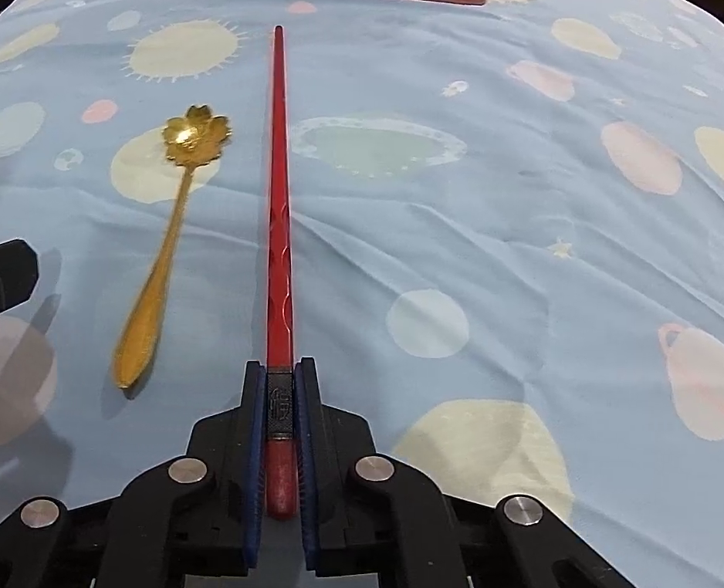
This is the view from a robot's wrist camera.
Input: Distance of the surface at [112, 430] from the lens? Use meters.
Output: about 0.118 meters
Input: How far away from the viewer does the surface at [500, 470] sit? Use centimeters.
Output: about 12.1 centimeters
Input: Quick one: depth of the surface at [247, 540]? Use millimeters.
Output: about 65 millimeters
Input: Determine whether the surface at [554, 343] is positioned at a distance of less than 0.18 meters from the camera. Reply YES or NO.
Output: YES
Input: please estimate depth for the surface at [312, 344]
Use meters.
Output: about 0.138 meters
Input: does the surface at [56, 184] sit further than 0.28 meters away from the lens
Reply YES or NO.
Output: NO
